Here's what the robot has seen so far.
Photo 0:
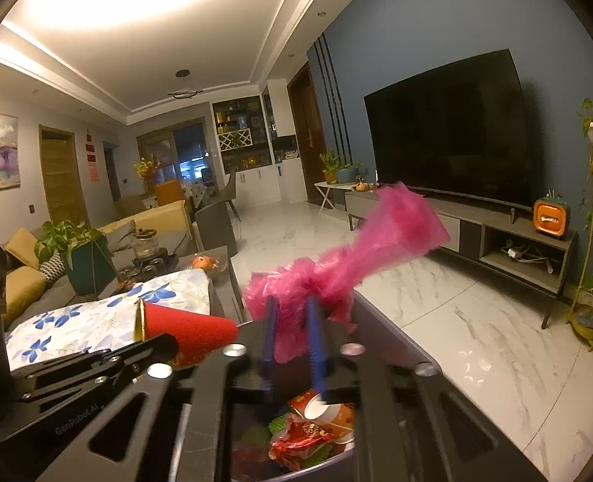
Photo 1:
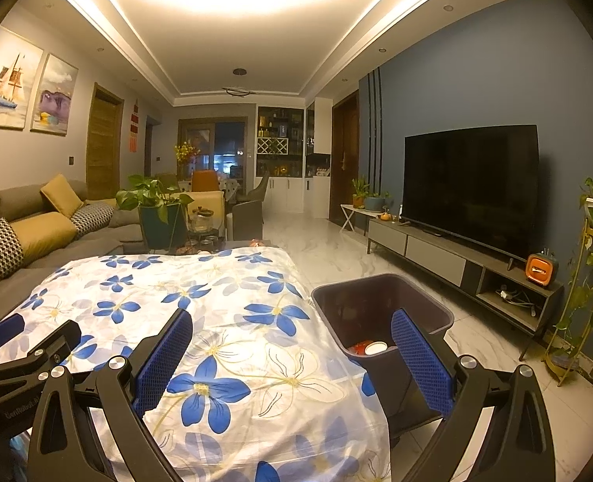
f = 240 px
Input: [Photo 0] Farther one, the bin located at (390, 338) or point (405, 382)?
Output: the bin located at (390, 338)
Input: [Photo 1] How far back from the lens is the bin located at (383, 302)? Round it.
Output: 0.5 m
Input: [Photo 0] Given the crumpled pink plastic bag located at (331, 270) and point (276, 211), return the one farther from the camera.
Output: point (276, 211)
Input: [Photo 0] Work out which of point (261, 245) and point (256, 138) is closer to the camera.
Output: point (261, 245)
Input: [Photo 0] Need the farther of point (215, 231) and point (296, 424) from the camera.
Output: point (215, 231)
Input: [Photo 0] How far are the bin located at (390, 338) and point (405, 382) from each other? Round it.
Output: 0.2 m
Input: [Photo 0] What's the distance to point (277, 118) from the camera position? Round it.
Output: 4.0 m
